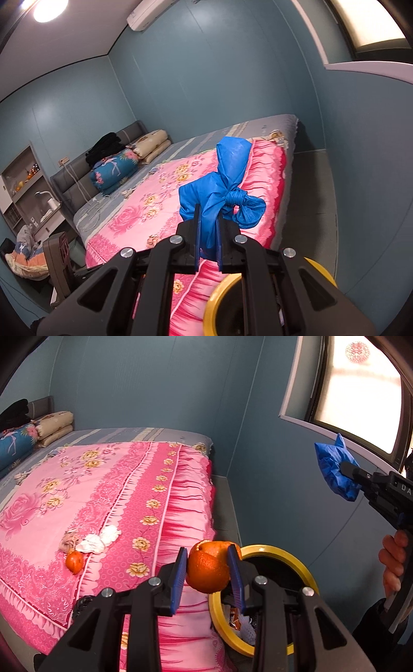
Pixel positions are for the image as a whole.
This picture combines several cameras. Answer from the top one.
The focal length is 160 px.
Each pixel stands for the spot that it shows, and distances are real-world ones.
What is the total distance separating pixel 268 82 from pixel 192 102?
967mm

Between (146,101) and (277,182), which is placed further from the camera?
(146,101)

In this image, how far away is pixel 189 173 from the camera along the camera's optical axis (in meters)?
1.074

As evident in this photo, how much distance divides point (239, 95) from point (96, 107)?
2.216 meters

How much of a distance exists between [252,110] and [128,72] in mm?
2124

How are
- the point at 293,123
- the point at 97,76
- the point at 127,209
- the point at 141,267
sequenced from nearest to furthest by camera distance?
1. the point at 141,267
2. the point at 127,209
3. the point at 293,123
4. the point at 97,76

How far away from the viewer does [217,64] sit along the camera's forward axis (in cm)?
144.7

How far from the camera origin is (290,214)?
96.8 cm

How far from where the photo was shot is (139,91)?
2.191 metres

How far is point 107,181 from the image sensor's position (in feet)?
4.973

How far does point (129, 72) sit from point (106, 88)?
50.4 centimetres

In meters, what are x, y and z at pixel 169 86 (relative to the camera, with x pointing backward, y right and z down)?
(-1.894, -0.516, -1.084)

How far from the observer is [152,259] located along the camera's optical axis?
6.2cm

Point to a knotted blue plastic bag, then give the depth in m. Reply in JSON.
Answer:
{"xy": [224, 186], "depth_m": 0.127}

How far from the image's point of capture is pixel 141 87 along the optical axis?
6.962 ft

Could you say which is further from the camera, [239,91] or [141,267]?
[239,91]

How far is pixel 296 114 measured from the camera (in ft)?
4.420

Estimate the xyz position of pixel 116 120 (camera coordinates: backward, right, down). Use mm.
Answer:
(-2295, -1555, -808)
